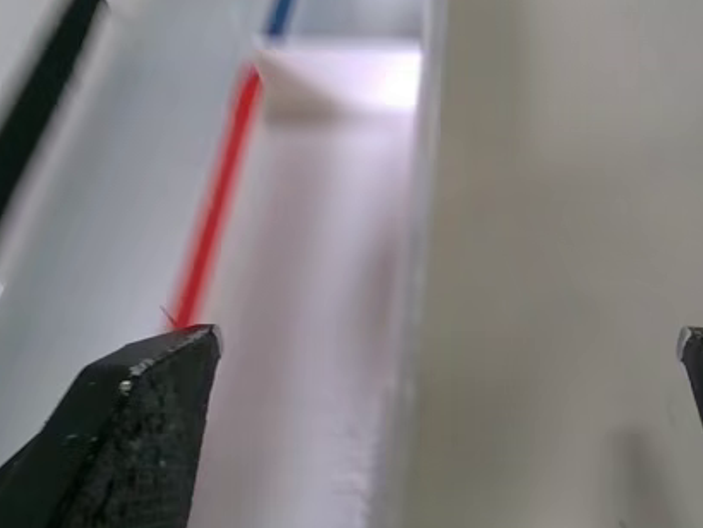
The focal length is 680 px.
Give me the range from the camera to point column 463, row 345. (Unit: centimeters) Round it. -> 12cm
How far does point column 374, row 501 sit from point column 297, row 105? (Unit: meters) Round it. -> 0.09m
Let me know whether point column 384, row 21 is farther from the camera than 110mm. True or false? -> True
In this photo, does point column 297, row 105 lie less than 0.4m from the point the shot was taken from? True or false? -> True
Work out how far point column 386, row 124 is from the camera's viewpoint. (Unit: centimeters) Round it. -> 15cm
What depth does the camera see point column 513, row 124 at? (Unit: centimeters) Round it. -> 15cm
